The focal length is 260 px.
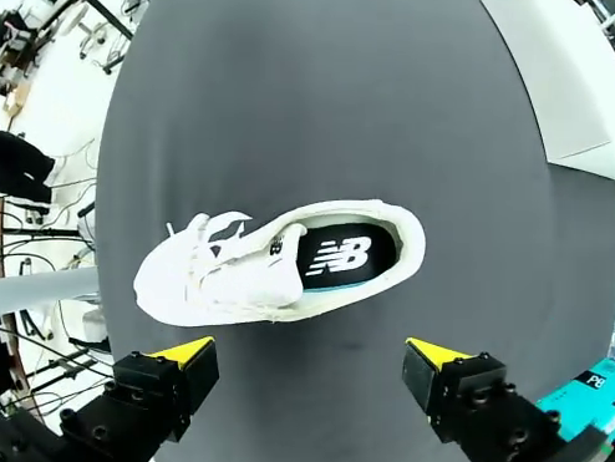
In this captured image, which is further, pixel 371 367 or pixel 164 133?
pixel 164 133

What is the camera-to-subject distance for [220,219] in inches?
10.79

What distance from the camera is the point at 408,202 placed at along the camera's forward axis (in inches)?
10.56

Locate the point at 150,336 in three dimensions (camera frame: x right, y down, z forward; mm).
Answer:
(-211, 137, 281)

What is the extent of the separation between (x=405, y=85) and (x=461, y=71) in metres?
0.103

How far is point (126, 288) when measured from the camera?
0.286m

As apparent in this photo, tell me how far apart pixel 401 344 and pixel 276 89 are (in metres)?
0.333

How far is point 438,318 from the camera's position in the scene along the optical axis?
261 millimetres

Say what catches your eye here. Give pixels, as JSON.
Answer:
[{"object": "white shoebox", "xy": [567, 60]}, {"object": "shoe", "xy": [281, 263]}]

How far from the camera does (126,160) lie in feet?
0.963

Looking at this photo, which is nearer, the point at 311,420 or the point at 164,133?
the point at 311,420

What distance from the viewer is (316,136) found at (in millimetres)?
277

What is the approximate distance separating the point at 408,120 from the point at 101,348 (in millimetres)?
1016

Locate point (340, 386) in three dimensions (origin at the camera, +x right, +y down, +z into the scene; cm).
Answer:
(3.8, 18.1, 26.5)

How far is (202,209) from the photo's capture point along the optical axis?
282 mm

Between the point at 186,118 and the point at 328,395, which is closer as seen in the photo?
the point at 328,395

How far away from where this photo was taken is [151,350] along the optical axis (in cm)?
28.0

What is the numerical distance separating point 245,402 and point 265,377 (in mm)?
51
